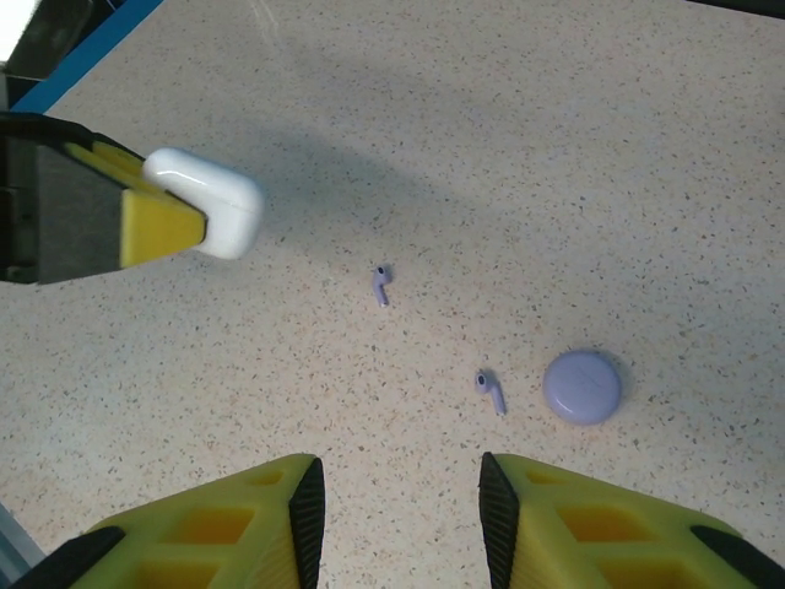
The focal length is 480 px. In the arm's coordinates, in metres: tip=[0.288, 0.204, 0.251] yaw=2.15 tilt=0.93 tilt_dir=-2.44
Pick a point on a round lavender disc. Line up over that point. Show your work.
Round lavender disc: pixel (582, 383)
Where the gripper would land: (463, 520)
Error right in the picture ≈ 0.083 m
Error up in the picture ≈ 0.079 m
Picture right, in the arm's axes = (cos(yaw), sin(yaw)) = (cos(2.15), sin(2.15)) = (-0.547, 0.837)
Picture up, in the arm's axes = (-sin(yaw), cos(yaw)) = (-0.837, -0.547)
Move = error right * picture right + error up * picture up = 0.083 * (-0.547, 0.837) + 0.079 * (-0.837, -0.547) = (-0.112, 0.026) m
Goal = tip + move = (0.288, 0.204) + (-0.112, 0.026) = (0.176, 0.230) m
Distance to move = sqrt((-0.112)^2 + 0.026^2) = 0.115 m
Lined up before moving (within 0.02 m)? 0.115 >= 0.02, so no
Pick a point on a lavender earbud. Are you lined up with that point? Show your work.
Lavender earbud: pixel (383, 279)
Where the gripper would land: (463, 520)
Error right in the picture ≈ -0.050 m
Error up in the picture ≈ 0.175 m
Picture right, in the arm's axes = (cos(yaw), sin(yaw)) = (cos(2.15), sin(2.15)) = (-0.547, 0.837)
Picture up, in the arm's axes = (-sin(yaw), cos(yaw)) = (-0.837, -0.547)
Move = error right * picture right + error up * picture up = -0.050 * (-0.547, 0.837) + 0.175 * (-0.837, -0.547) = (-0.119, -0.138) m
Goal = tip + move = (0.288, 0.204) + (-0.119, -0.138) = (0.169, 0.066) m
Distance to move = sqrt((-0.119)^2 + (-0.138)^2) = 0.182 m
Lined up (within 0.02 m)? 0.182 >= 0.02, so no
